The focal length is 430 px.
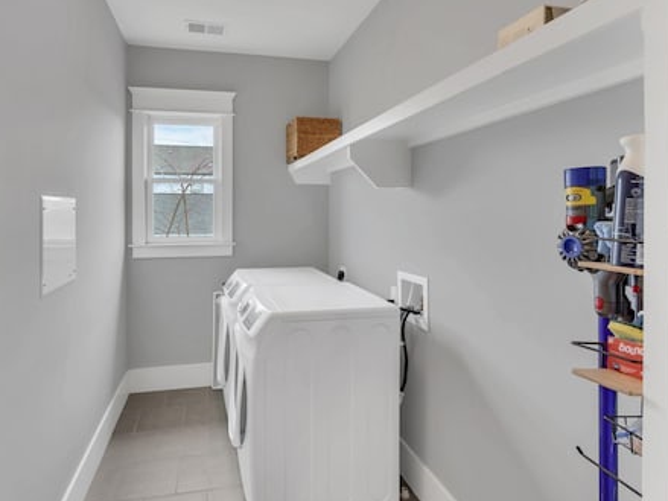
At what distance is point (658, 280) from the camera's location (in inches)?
24.1

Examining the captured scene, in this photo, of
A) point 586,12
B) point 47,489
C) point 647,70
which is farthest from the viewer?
point 47,489

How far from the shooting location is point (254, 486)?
1.80 meters

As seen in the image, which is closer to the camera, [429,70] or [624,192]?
[624,192]

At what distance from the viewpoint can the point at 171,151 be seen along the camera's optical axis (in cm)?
322

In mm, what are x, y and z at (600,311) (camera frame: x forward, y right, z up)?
(870, 499, -111)

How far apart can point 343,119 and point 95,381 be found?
231 cm

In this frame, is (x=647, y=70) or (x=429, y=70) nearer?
(x=647, y=70)

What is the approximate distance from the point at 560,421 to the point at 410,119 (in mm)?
1025

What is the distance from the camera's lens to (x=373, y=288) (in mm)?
2627

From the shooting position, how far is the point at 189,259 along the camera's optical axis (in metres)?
3.27

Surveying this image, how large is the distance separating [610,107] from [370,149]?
3.32ft

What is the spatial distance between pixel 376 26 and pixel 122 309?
8.34ft

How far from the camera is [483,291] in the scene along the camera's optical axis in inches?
64.5

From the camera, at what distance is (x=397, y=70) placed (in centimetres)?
225

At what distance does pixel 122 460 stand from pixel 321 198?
223cm

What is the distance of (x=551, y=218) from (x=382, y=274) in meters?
1.25

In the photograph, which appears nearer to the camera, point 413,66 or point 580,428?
point 580,428

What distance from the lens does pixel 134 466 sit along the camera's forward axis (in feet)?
7.54

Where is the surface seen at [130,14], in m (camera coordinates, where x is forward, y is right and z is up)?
(2.52, -1.29, 1.49)

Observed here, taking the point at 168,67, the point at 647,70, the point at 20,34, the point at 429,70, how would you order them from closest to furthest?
1. the point at 647,70
2. the point at 20,34
3. the point at 429,70
4. the point at 168,67

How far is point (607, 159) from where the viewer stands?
113 cm

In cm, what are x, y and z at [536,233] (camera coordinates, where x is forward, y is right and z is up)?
(138, 62, 6)
